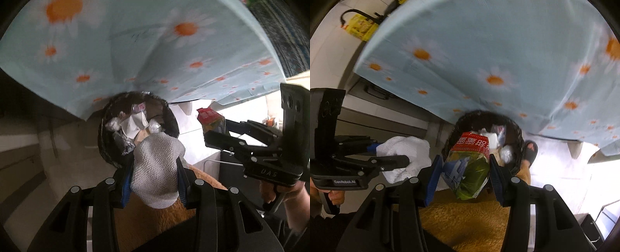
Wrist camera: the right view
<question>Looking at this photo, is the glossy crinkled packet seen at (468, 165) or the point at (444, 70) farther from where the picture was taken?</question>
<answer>The point at (444, 70) lies farther out.</answer>
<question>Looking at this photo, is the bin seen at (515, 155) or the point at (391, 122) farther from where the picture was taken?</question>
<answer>The point at (391, 122) lies farther out.</answer>
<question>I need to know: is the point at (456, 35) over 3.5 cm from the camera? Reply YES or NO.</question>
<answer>YES</answer>
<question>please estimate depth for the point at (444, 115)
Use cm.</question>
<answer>About 44.1 cm from the camera.</answer>
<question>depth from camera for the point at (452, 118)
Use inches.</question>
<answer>Its depth is about 18.5 in.</answer>
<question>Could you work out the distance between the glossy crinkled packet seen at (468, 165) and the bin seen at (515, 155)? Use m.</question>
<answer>About 0.282 m.</answer>
